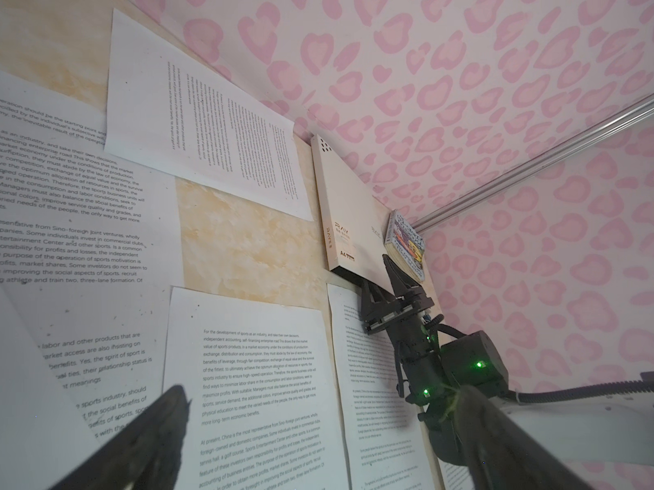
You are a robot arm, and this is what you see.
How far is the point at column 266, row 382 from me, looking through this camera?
28.4cm.
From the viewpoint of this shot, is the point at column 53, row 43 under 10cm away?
No.
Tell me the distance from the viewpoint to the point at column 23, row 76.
22.4cm.
